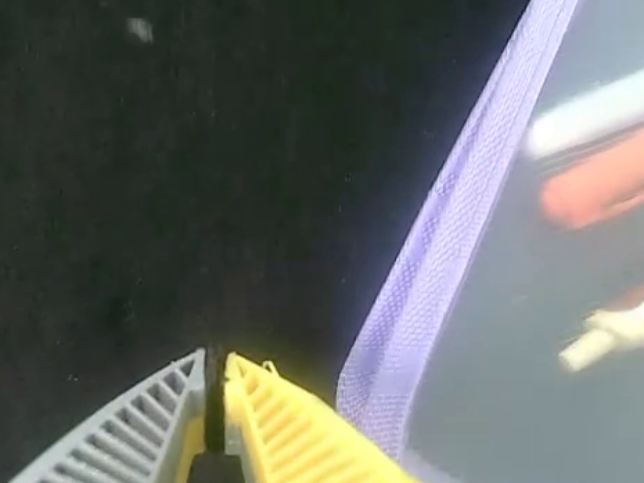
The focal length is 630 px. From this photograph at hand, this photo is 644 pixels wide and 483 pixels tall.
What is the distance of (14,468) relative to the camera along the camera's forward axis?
15.1 centimetres

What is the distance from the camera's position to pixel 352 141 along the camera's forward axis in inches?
6.70

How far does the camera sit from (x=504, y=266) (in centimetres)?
16.9

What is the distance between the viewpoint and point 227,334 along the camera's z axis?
0.159 metres

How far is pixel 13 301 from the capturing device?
0.156 metres

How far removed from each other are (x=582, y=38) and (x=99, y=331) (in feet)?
0.500

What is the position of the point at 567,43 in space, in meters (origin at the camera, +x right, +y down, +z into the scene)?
(0.067, -0.054, 0.180)

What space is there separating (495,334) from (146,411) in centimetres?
9.5

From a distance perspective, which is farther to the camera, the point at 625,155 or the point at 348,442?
the point at 625,155

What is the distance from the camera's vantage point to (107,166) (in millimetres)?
164

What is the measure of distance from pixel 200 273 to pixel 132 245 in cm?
1.9

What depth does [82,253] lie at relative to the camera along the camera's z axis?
0.159 metres

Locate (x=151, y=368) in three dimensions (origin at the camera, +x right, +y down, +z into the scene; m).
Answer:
(-0.043, 0.032, 0.156)

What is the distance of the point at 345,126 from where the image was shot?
17.1cm

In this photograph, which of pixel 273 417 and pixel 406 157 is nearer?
pixel 273 417

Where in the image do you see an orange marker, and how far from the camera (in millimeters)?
[621,172], 175 millimeters

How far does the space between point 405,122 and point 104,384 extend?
0.342ft
